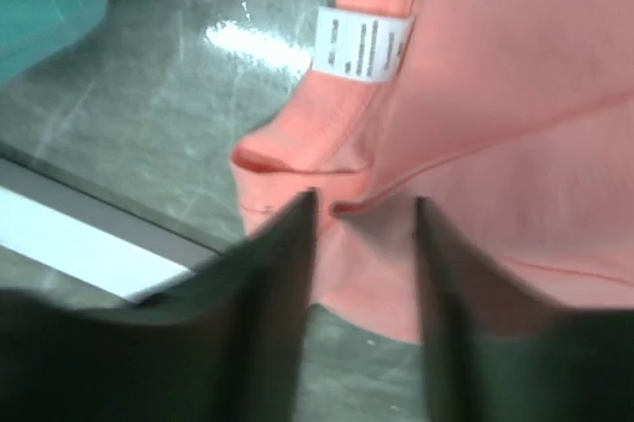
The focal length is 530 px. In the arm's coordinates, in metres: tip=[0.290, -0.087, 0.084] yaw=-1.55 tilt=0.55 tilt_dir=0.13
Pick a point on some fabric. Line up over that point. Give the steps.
Fabric: at (602, 99)
Going straight down, the gripper lands at: (383, 135)
Offset right in the image ~ 0.083 m
Offset up in the image ~ 0.016 m
Image right, in the arm's axes = (cos(yaw), sin(yaw)) = (cos(-1.55), sin(-1.55)) = (0.021, -1.000)
Image up, in the arm's axes = (-sin(yaw), cos(yaw)) = (1.000, 0.021)
Move = offset right * image right + offset up * image up = 0.083 * (0.021, -1.000) + 0.016 * (1.000, 0.021) = (0.018, -0.083) m
Goal = tip + move = (0.290, -0.087) + (0.018, -0.083) = (0.308, -0.170) m
Distance to move = sqrt(0.018**2 + (-0.083)**2) = 0.085 m
Lined up before moving (within 0.02 m)? 0.085 >= 0.02, so no
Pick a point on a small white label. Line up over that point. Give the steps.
Small white label: at (358, 46)
Going straight down, the gripper lands at: (383, 135)
Offset right in the image ~ -0.010 m
Offset up in the image ~ 0.035 m
Image right, in the arm's axes = (cos(yaw), sin(yaw)) = (cos(-1.55), sin(-1.55)) = (0.021, -1.000)
Image up, in the arm's axes = (-sin(yaw), cos(yaw)) = (1.000, 0.021)
Move = offset right * image right + offset up * image up = -0.010 * (0.021, -1.000) + 0.035 * (1.000, 0.021) = (0.035, 0.011) m
Goal = tip + move = (0.290, -0.087) + (0.035, 0.011) = (0.325, -0.076) m
Distance to move = sqrt(0.035**2 + 0.011**2) = 0.037 m
Lined up before moving (within 0.02 m)? 0.037 >= 0.02, so no
